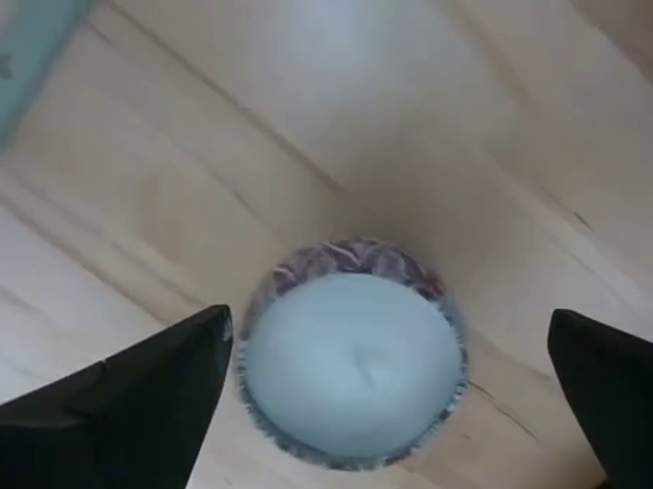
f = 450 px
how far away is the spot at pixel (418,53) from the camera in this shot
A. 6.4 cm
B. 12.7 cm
B.
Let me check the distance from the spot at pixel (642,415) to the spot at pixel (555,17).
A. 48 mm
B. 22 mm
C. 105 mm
C.
